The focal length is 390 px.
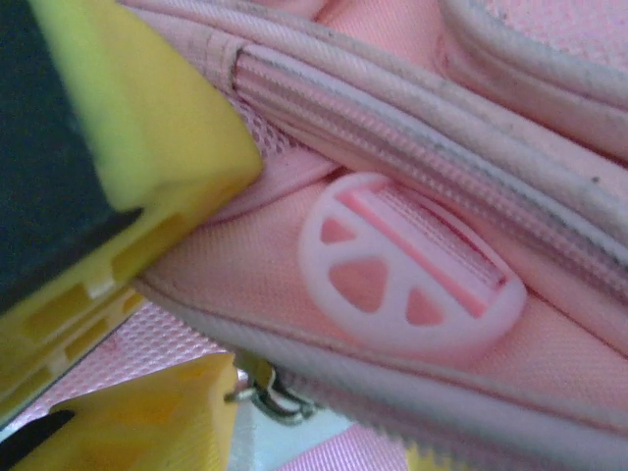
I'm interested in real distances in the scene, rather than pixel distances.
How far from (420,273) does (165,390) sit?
0.053 metres

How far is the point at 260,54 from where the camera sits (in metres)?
0.067

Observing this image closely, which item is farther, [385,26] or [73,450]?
[385,26]

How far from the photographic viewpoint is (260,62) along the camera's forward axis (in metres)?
0.067

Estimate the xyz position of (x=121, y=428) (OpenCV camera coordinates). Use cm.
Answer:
(-3.0, 3.1, 6.1)

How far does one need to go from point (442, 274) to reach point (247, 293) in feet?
0.107

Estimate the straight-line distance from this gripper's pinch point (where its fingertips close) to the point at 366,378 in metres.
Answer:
0.036

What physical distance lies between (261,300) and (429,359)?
2.9cm

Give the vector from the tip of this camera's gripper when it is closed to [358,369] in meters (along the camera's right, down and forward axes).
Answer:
(0.006, -0.013, -0.033)

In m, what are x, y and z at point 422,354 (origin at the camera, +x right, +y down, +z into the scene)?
(0.018, 0.019, 0.062)

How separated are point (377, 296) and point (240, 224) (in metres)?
0.027

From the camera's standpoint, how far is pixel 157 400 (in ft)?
0.238

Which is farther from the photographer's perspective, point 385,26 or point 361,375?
point 385,26

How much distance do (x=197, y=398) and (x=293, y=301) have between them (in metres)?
0.026

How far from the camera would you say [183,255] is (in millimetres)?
67

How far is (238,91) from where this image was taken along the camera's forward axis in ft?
0.230

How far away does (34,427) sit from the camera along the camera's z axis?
0.060 m

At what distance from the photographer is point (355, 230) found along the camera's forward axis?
6.6 cm

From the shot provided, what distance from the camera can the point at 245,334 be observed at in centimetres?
6.3

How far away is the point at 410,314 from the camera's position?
0.063 meters

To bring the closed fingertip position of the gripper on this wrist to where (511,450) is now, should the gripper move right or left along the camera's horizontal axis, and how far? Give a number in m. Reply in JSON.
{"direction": "right", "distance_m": 0.030}

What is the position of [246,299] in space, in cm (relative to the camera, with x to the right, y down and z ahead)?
(-1.1, 1.1, 6.5)

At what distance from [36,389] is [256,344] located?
0.037 metres

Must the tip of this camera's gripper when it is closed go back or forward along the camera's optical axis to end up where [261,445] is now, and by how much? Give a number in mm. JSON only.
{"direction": "forward", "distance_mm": 34}
